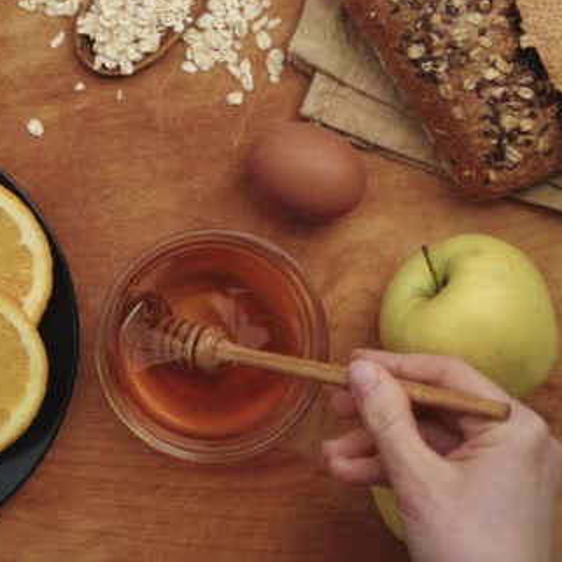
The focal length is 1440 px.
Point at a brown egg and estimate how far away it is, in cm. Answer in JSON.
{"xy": [307, 170], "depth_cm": 66.3}
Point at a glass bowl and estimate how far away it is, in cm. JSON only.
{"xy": [226, 305], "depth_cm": 68.9}
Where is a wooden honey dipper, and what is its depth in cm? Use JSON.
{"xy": [223, 351], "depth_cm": 64.1}
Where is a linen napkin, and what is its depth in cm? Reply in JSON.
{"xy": [405, 139], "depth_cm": 69.8}
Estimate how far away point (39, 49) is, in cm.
70.4
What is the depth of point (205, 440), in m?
0.67
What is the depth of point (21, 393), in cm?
65.9
